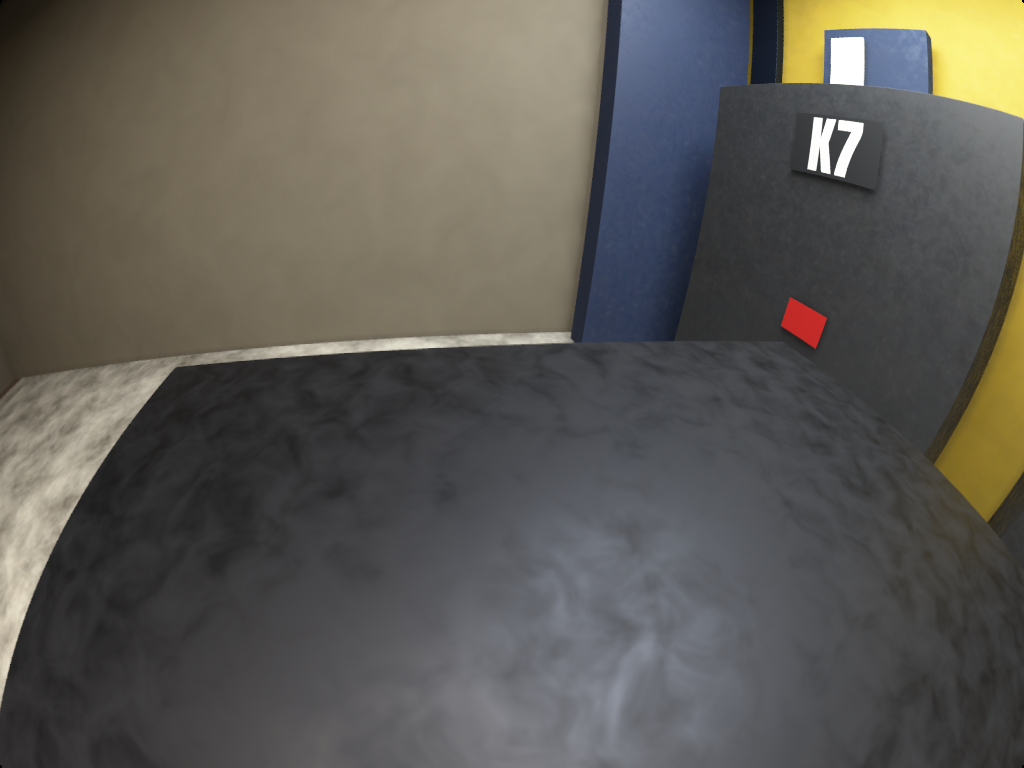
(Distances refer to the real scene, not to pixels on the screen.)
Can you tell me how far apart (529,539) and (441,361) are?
0.338m

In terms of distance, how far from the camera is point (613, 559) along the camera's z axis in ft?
1.005

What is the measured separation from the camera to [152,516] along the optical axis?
0.863 feet

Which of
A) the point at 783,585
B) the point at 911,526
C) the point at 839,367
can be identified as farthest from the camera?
the point at 839,367

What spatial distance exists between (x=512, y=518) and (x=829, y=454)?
49.1 centimetres

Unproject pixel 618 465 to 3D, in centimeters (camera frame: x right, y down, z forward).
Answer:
(11.9, 9.1, 41.3)

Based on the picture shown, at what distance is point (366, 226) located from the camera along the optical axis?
2.138m

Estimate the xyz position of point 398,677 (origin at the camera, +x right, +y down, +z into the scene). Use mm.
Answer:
(-79, 203, 204)

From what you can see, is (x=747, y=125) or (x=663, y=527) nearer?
(x=663, y=527)

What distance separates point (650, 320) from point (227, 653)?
9.215 feet

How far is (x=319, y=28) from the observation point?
4.467ft

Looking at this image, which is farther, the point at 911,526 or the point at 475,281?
the point at 475,281

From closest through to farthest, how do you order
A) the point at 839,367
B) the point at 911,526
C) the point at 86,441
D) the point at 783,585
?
the point at 783,585 → the point at 911,526 → the point at 839,367 → the point at 86,441

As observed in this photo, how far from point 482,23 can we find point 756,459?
258.4cm

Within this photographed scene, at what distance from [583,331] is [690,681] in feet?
8.023

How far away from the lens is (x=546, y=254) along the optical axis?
8.242 feet

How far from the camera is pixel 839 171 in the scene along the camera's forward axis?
950 mm

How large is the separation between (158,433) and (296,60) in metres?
2.385

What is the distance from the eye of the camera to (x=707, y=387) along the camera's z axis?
579 millimetres

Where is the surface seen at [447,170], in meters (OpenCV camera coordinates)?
(-0.393, -1.299, 2.073)

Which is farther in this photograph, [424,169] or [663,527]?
[424,169]

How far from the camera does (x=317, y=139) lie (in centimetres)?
176.3

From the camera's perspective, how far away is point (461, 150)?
202.3cm
